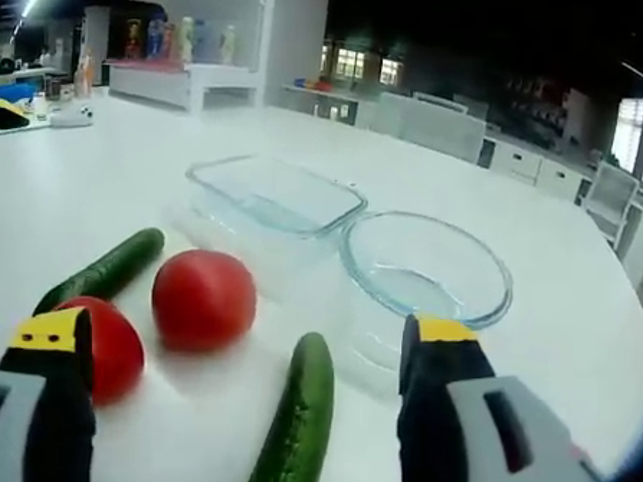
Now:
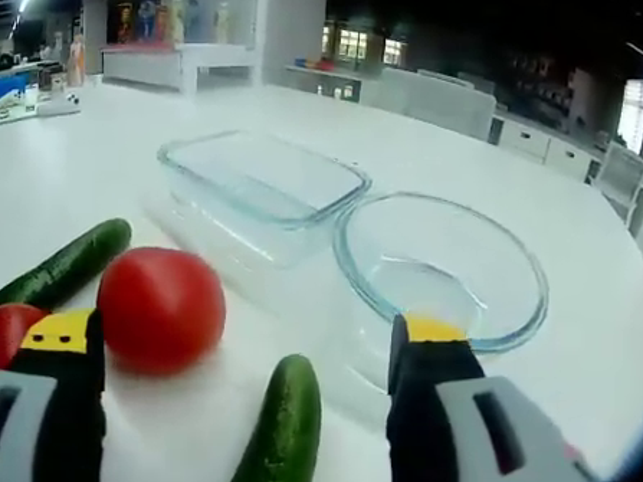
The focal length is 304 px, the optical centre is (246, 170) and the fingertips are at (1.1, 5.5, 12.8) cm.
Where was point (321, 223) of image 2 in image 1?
[328, 235]
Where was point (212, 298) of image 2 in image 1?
[246, 290]
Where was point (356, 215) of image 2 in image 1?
[356, 228]
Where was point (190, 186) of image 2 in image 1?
[216, 202]
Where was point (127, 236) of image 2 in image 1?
[161, 243]
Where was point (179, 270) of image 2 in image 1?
[220, 267]
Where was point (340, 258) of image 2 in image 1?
[345, 263]
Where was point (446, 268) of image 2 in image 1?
[428, 274]
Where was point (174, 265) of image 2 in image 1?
[216, 263]
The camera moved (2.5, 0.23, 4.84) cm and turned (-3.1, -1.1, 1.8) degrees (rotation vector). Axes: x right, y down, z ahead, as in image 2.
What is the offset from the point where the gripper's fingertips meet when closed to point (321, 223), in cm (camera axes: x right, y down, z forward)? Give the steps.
Same point in image 1: (328, 235)
Lens distortion: too large to triangulate
Estimated depth ≈ 20.2 cm
Right of the camera ≈ 5.2 cm
Down from the camera ≈ 3.7 cm
Offset = (right, down, depth) − fingertips = (5.2, 3.7, 20.2) − (1.1, 5.5, 12.8) = (4.1, -1.8, 7.4) cm
Between the fingers? no
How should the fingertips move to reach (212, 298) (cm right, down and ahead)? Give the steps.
Same point in image 1: (246, 290)
Lens distortion: too large to triangulate
Estimated depth ≈ 14.4 cm
Right of the camera ≈ -1.7 cm
Down from the camera ≈ 6.5 cm
Offset = (right, down, depth) − fingertips = (-1.7, 6.5, 14.4) − (1.1, 5.5, 12.8) = (-2.8, 1.0, 1.6) cm
Between the fingers? no
